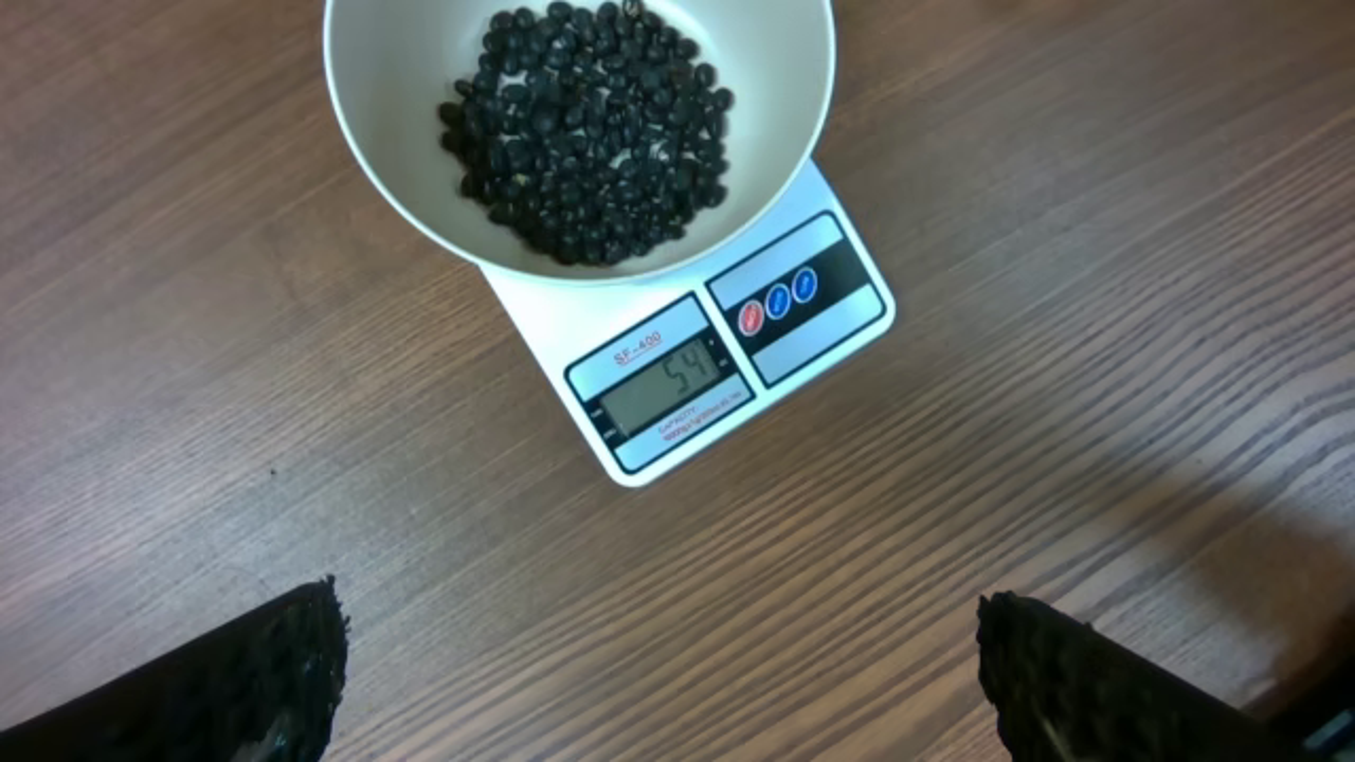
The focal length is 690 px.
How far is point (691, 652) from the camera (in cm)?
31.6
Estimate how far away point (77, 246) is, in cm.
31.0
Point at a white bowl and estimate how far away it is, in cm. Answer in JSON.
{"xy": [403, 43], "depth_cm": 25.5}
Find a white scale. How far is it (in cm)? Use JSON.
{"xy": [674, 352], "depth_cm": 30.4}
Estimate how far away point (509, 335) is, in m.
0.320
